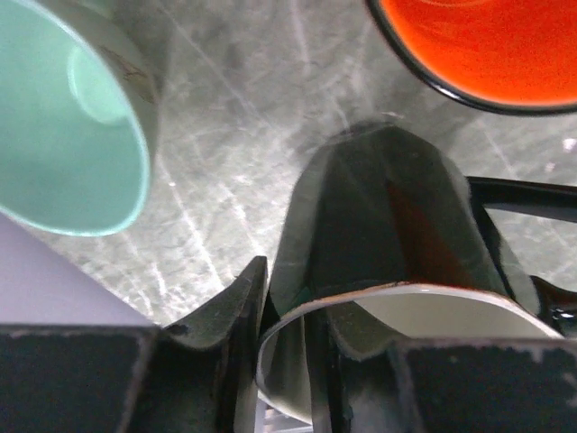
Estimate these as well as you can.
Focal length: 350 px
Question: Thinking about the mint-green cup located at <63, 126>, would the orange mug located at <487, 45> need to go farther away from the camera or closer to the camera to end up in the same spot?
Answer: farther

Question: Determine whether the orange mug located at <487, 45> lies to the right or left of the gripper in image coordinates.
Answer: right

Question: Quick one: left or right to line the gripper up with the mint-green cup located at <63, 126>?
Answer: left

